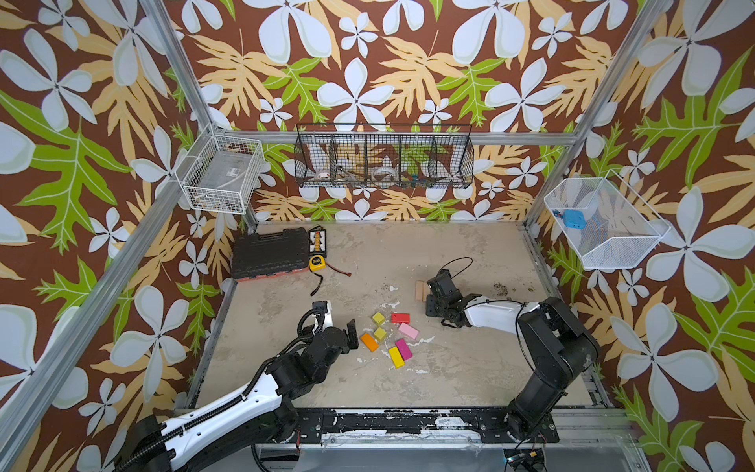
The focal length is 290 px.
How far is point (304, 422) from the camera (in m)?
0.764
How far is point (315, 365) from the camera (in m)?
0.590
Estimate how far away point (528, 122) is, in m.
0.930
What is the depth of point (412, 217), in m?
1.250
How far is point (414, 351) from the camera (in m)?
0.887
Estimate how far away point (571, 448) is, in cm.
72.6
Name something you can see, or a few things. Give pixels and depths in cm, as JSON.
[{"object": "yellow long block", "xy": [396, 357], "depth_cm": 87.1}, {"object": "pink wood block", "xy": [404, 328], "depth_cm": 92.2}, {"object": "black and red tool case", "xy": [255, 254], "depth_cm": 107.1}, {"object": "red black cable", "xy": [347, 273], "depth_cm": 106.6}, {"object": "magenta wood block", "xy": [406, 353], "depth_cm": 87.9}, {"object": "red wood block", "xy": [394, 318], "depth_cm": 94.1}]
